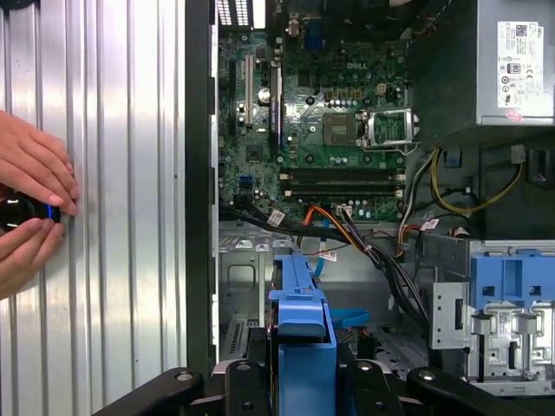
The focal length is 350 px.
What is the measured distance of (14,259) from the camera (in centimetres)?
38.9

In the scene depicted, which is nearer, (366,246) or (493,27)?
(493,27)

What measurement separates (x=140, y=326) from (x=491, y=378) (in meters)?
0.409

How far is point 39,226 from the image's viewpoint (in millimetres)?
405

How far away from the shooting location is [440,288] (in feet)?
1.001

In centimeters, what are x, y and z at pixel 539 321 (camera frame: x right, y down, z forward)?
(24.2, 10.0, 31.1)

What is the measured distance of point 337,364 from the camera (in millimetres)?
125

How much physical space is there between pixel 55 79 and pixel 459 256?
53.0 cm

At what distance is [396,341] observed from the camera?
1.387 ft

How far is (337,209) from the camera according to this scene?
42.6cm

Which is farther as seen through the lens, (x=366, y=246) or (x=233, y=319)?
(x=233, y=319)

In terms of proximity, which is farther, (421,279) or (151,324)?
(151,324)

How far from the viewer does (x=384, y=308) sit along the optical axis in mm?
468

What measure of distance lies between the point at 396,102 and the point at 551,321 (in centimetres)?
29.4

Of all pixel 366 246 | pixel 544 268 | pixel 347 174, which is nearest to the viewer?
pixel 544 268

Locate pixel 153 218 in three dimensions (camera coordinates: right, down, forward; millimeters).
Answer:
(-163, 9, 459)

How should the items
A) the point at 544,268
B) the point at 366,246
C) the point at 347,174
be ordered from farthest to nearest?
the point at 347,174, the point at 366,246, the point at 544,268

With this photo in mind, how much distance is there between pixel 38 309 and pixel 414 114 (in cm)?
54.9

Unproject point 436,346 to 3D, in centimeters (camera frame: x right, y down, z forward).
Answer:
(14.5, 12.1, 30.7)

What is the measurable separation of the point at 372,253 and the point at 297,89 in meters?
0.227

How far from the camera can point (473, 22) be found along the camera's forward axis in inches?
12.32

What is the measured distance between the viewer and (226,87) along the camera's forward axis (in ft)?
1.431

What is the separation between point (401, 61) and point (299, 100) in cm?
14.3
